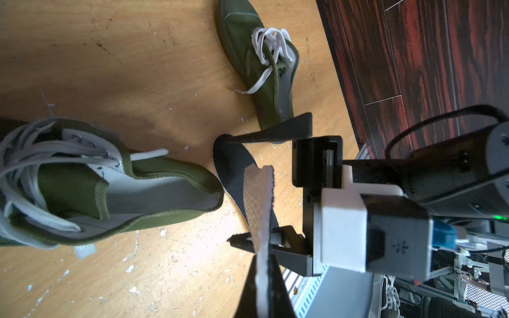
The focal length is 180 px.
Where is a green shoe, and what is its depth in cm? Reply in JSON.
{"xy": [260, 51], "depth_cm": 26.6}
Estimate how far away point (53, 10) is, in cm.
19.3
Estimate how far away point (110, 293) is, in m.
0.212
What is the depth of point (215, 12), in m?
0.320
